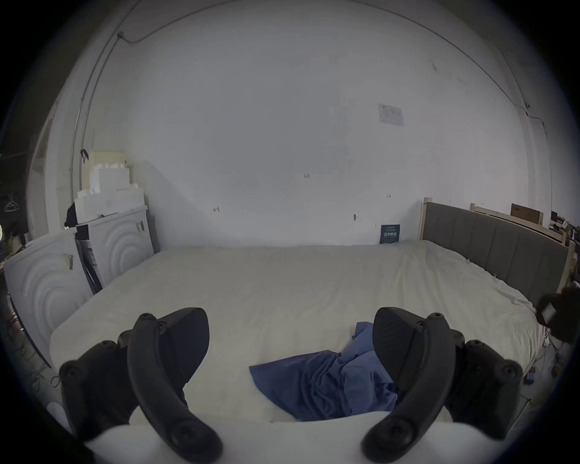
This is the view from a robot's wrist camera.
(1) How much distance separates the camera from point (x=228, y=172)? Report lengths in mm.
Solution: 1085 millimeters.
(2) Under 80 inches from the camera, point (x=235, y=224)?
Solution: Yes.
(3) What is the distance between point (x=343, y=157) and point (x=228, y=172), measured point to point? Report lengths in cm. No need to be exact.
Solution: 79 centimeters.
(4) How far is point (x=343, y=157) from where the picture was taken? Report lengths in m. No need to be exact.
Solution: 1.05 meters.
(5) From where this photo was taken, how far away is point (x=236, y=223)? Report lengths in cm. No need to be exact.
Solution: 117 centimeters.
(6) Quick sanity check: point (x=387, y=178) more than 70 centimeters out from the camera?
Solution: Yes.
